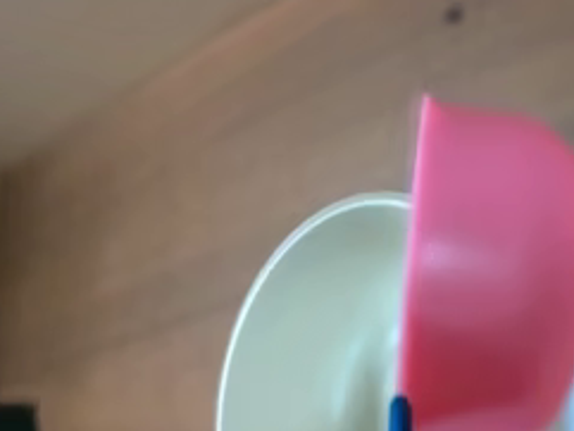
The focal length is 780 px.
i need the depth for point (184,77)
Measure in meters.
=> The estimated depth of point (184,77) from the camera is 0.706 m.
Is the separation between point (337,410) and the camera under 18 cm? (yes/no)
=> No
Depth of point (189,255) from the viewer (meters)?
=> Seen from the camera, point (189,255) lies at a depth of 0.626 m.
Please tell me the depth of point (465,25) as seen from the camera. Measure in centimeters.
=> From where the picture was taken, point (465,25) is about 44.4 cm away.
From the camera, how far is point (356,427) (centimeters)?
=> From the viewpoint of this photo, point (356,427) is 36.9 cm away.
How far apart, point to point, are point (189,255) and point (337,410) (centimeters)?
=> Point (189,255) and point (337,410) are 27.8 cm apart.
